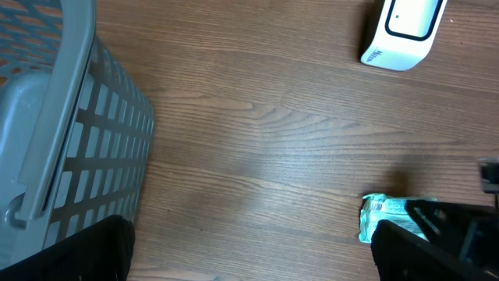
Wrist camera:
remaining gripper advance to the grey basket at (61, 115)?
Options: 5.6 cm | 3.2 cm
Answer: 5.6 cm
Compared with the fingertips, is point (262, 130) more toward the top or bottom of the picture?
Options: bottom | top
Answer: top
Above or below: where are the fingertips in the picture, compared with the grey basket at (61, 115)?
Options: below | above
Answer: below
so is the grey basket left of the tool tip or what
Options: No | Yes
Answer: Yes
